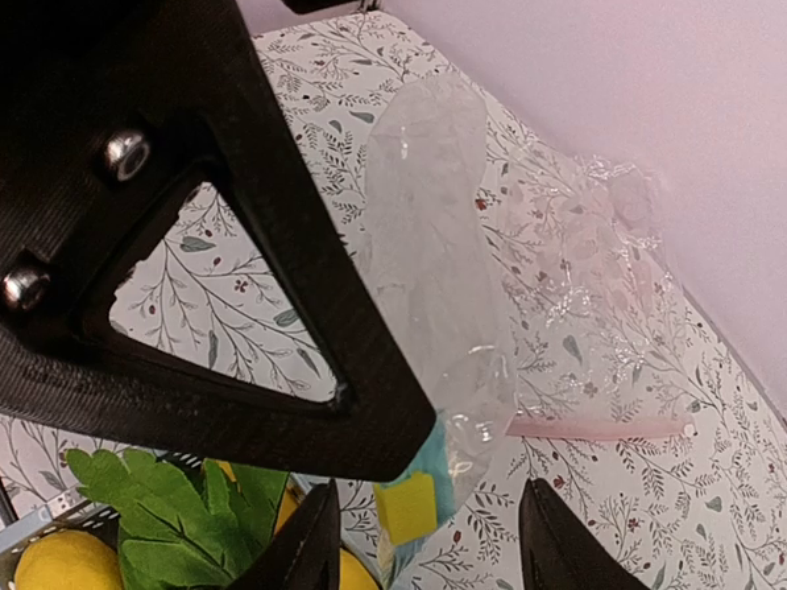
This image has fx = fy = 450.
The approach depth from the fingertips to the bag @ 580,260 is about 0.389 m.
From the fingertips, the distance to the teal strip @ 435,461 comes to 0.026 m.
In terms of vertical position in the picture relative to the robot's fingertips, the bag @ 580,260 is further up.
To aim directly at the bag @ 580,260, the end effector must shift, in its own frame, down.
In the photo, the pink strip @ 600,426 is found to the right of the gripper.
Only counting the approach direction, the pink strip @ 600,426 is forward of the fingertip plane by 0.226 m.
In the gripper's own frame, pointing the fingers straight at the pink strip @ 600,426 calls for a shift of 0.168 m right and 0.214 m down.
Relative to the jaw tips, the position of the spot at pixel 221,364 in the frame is higher.
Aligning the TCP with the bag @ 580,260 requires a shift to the right.
